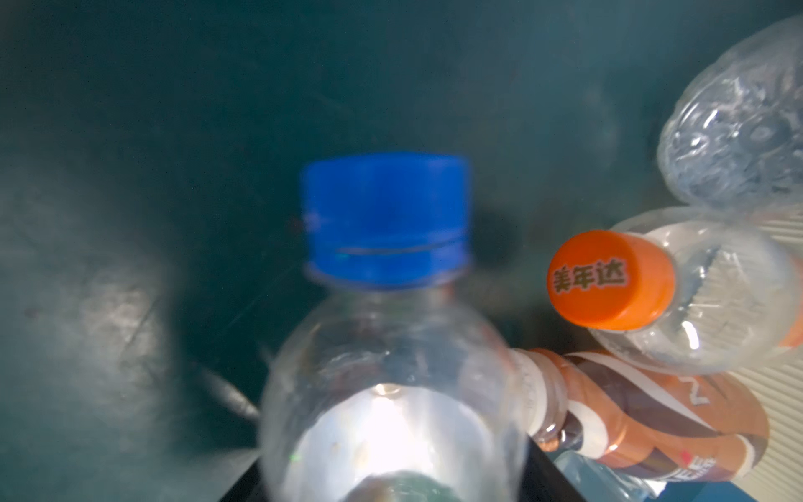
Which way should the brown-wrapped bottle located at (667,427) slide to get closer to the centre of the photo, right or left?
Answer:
left
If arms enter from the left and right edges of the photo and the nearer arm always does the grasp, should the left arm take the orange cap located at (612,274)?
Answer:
no
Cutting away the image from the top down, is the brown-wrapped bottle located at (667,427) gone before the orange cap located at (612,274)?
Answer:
no
